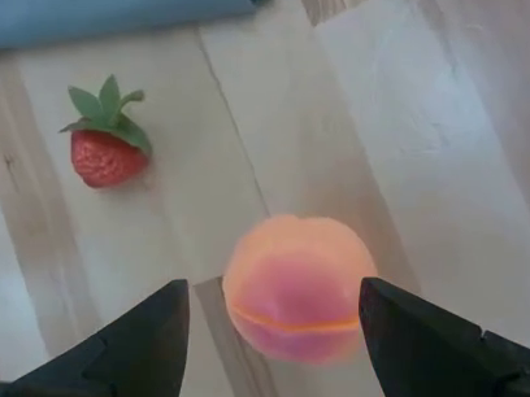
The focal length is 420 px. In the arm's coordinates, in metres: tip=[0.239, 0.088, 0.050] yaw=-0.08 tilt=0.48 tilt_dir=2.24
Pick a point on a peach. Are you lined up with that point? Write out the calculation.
Peach: pixel (302, 264)
Where the gripper would land: (294, 281)
Error right in the picture ≈ 0.002 m
Error up in the picture ≈ 0.005 m
Picture right, in the arm's axes = (cos(yaw), sin(yaw)) = (cos(-0.08), sin(-0.08)) = (0.997, -0.080)
Picture up, in the arm's axes = (-sin(yaw), cos(yaw)) = (0.080, 0.997)
Move = error right × picture right + error up × picture up = 0.002 × (0.997, -0.080) + 0.005 × (0.080, 0.997) = (0.002, 0.005) m
Target = tip + move = (0.239, 0.088) + (0.002, 0.005) = (0.241, 0.093) m
Distance to move = √(0.002² + 0.005²) = 0.005 m
Lined up (within 0.02 m)? 0.005 < 0.02, so yes
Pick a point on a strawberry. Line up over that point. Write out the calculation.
Strawberry: pixel (111, 145)
Where the gripper would land: (294, 281)
Error right in the picture ≈ -0.077 m
Error up in the picture ≈ 0.048 m
Picture right, in the arm's axes = (cos(yaw), sin(yaw)) = (cos(-0.08), sin(-0.08)) = (0.997, -0.080)
Picture up, in the arm's axes = (-sin(yaw), cos(yaw)) = (0.080, 0.997)
Move = error right × picture right + error up × picture up = -0.077 × (0.997, -0.080) + 0.048 × (0.080, 0.997) = (-0.073, 0.054) m
Target = tip + move = (0.239, 0.088) + (-0.073, 0.054) = (0.166, 0.142) m
Distance to move = √((-0.073)² + 0.054²) = 0.091 m
Already lined up (within 0.02 m)? 0.091 ≥ 0.02, so no
